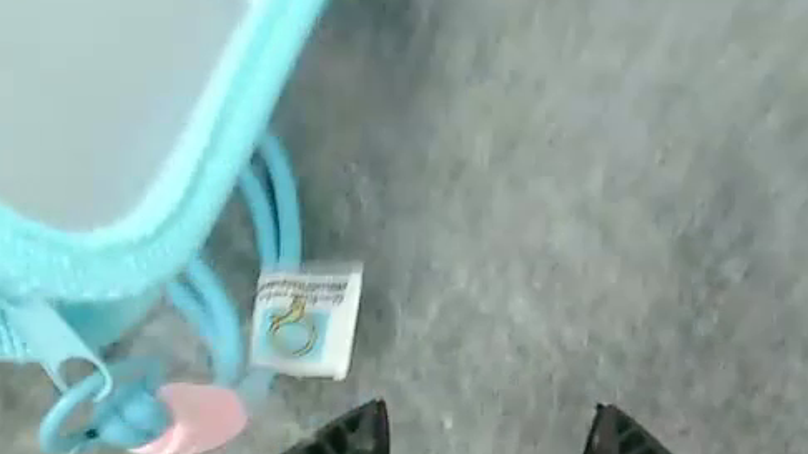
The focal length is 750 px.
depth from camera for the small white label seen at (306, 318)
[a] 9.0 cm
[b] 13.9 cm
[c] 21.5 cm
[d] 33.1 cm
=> [c] 21.5 cm
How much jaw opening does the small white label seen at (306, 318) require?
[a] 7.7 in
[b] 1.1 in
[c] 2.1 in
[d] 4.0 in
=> [b] 1.1 in
